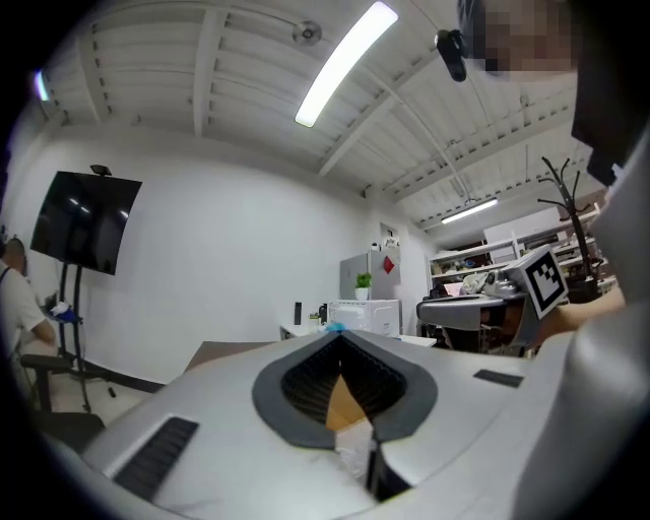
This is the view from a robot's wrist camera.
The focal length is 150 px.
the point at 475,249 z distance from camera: 240.8 cm
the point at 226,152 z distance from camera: 129.8 cm
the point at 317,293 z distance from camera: 161.0 cm
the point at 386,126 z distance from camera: 139.4 cm
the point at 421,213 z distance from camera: 322.2 cm
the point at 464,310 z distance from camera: 13.6 cm
